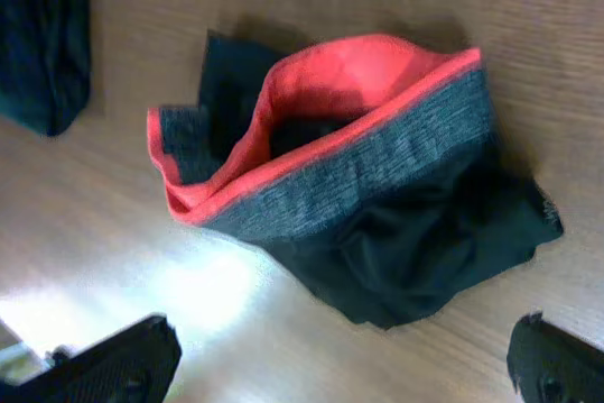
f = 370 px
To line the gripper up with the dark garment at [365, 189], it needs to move 1.3cm right.
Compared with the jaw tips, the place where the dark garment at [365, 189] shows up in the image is higher.
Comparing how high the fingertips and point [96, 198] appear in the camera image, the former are lower.
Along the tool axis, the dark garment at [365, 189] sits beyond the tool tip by 11.9cm.
